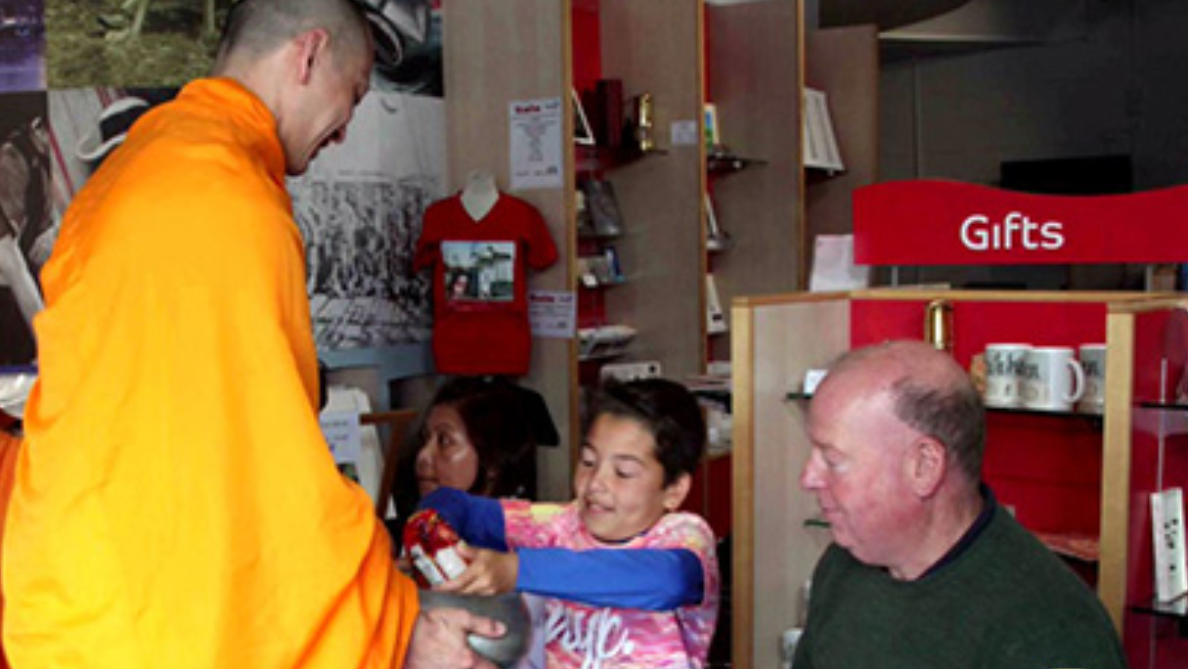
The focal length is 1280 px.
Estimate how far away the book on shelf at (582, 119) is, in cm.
585.2
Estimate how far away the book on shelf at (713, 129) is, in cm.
701.2
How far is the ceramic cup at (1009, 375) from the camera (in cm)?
259.0
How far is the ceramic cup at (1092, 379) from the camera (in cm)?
252.1
